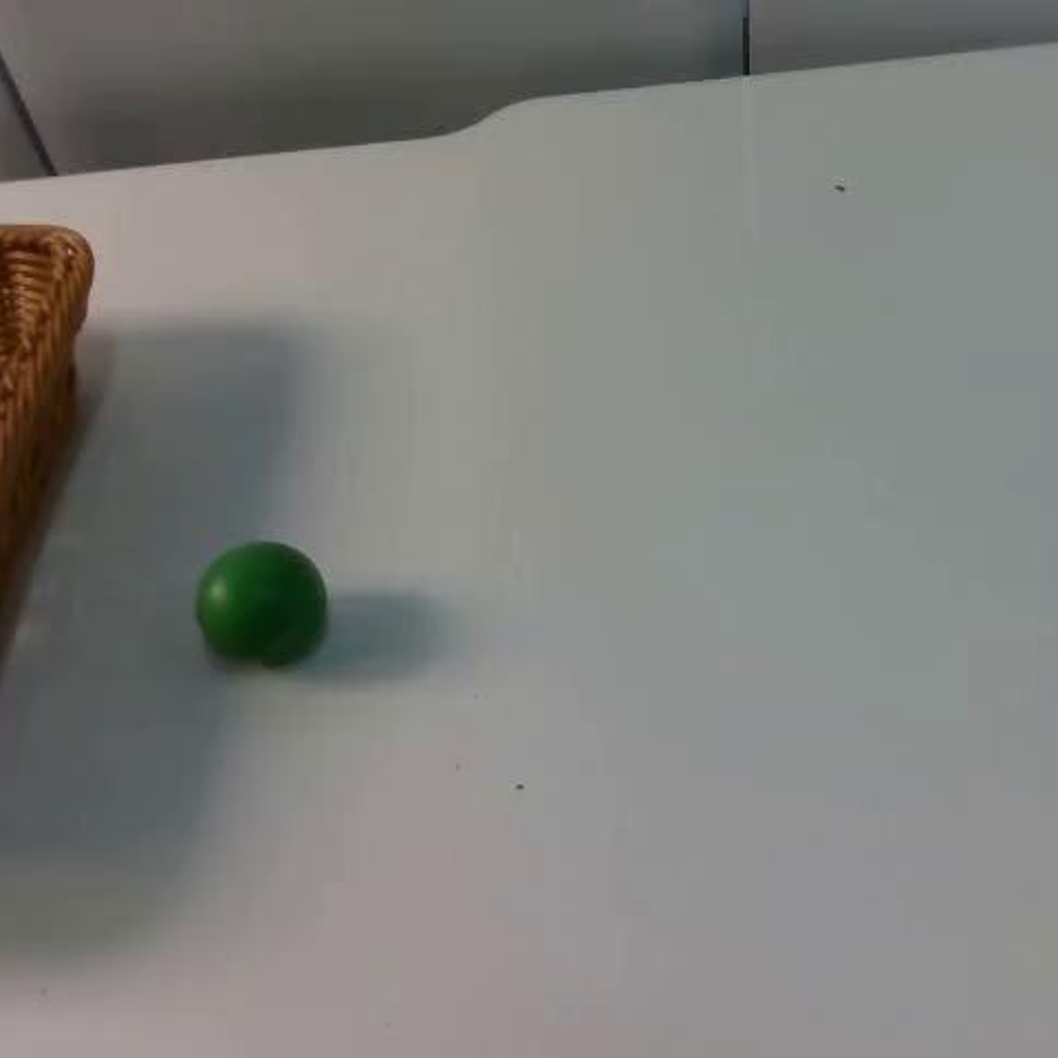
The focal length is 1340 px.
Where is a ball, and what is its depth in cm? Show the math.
Position in the image: (263, 602)
Edges: (261, 541), (261, 664)
Span in pixels = 664 - 541 = 123 px
Real span ≈ 4.3 cm
Distance from the camera = focal length * real span / span in pixels = 1340 * 4.3 / 123 = 46.8 cm
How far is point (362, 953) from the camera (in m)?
0.408
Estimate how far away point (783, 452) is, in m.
0.541
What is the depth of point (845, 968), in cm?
39.4
